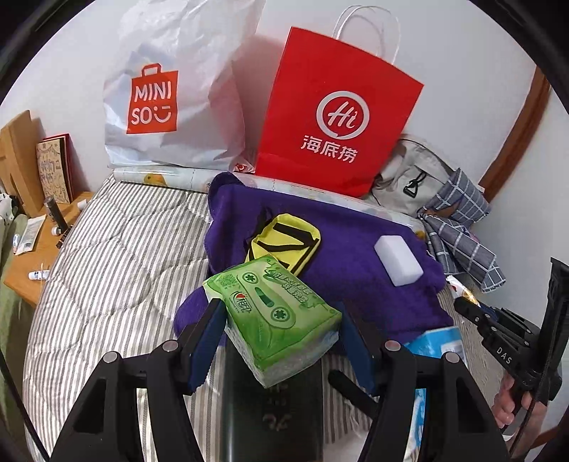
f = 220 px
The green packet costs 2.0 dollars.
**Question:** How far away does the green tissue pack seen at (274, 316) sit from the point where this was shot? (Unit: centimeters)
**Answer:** It's roughly 10.6 centimetres from the lens.

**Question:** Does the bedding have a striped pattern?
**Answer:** Yes, the bedding is covered in thin dark stripes on a light background.

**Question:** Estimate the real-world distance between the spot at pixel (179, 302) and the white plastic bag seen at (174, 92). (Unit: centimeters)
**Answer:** 25.9 centimetres

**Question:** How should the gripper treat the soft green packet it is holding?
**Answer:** Grip it gently so the soft packaging isn't crushed or torn.

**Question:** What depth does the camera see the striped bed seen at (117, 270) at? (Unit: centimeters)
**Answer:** The depth is 21.2 centimetres.

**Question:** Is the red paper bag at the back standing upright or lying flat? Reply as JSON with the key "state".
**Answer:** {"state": "upright"}

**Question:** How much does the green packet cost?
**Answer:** 2.0 dollars

